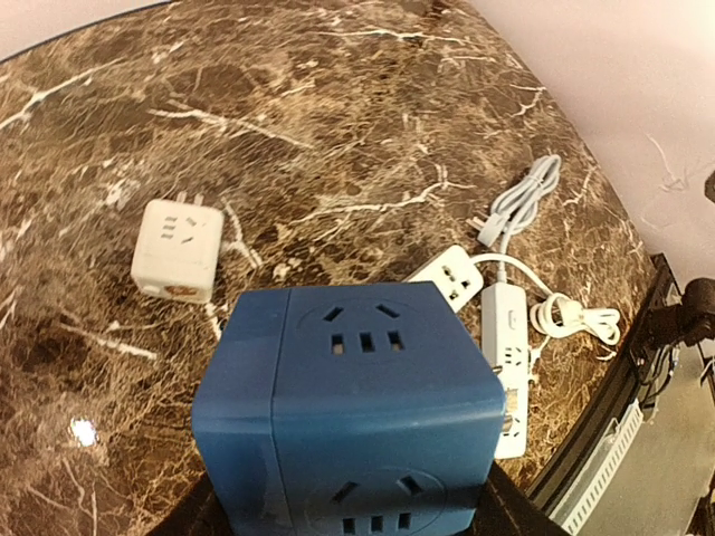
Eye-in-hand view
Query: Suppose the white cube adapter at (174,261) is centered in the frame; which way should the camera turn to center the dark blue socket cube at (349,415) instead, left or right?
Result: right
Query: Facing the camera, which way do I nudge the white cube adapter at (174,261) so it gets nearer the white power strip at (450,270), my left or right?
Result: left
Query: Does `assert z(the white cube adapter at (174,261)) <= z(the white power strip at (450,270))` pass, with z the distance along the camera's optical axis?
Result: yes
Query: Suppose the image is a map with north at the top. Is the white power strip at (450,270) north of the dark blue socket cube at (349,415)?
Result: yes
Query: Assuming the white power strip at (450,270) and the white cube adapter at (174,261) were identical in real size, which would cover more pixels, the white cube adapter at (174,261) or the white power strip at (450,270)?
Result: the white cube adapter
